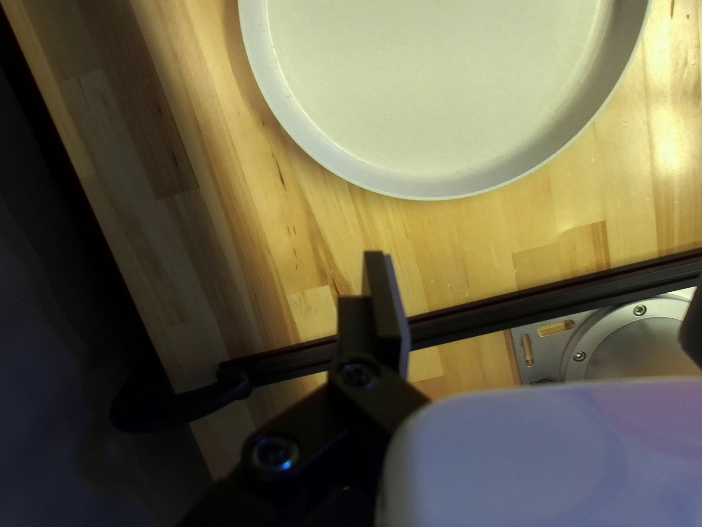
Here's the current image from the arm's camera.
<question>Is it the case that the spot at (x=125, y=380) is closer to the camera than the spot at (x=241, y=260)? Write 1 for yes and 0 for no.</question>
<answer>0</answer>
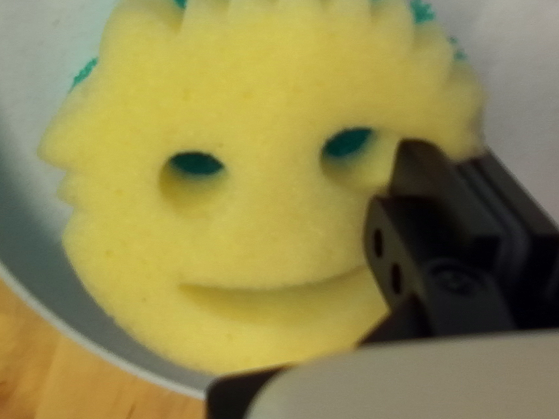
<question>Is it the case that the spot at (x=317, y=306) is closer to the camera than the spot at (x=112, y=107)? Write 1 for yes and 0 for no.</question>
<answer>0</answer>
